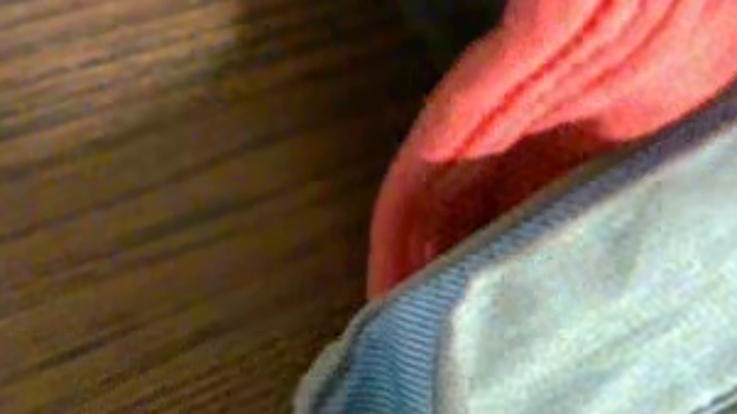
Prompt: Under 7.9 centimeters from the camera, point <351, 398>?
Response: No.

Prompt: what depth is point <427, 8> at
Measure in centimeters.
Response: About 10.2 centimeters.

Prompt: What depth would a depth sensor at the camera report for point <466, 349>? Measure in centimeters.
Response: About 10.3 centimeters.

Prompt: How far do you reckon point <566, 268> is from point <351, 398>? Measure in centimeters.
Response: About 3.5 centimeters.

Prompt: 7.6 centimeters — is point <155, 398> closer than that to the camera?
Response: No.

